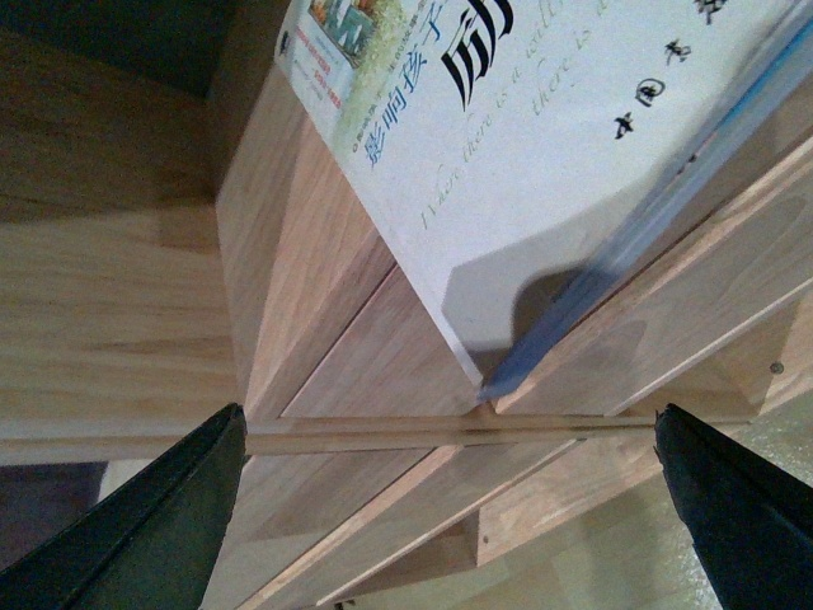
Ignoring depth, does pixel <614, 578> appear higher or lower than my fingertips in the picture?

In the picture, pixel <614, 578> appears lower than the fingertips.

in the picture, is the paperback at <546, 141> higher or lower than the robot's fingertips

In the picture, the paperback at <546, 141> appears higher than the robot's fingertips.

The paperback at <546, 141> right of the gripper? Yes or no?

Yes.

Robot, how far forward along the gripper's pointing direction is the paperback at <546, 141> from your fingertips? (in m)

About 0.030m along the axis.

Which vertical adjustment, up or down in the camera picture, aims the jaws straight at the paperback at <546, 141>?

Up, in its own frame.

